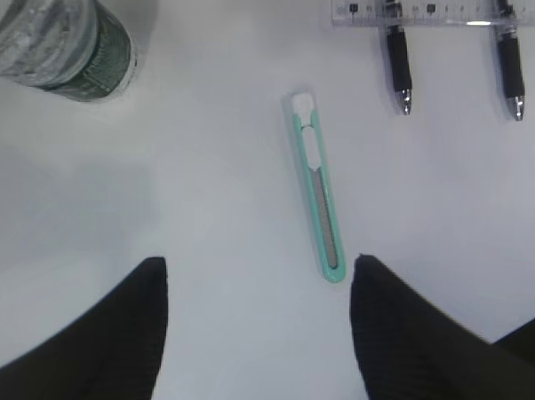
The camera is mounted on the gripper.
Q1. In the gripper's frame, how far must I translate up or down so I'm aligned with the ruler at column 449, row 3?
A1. Up by 7.3 centimetres

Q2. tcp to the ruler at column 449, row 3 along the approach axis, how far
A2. 21.5 centimetres

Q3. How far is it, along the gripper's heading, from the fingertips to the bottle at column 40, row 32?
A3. 8.7 centimetres

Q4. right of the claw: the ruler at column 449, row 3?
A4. Yes

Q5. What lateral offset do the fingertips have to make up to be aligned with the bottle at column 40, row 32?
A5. Left by 8.9 centimetres

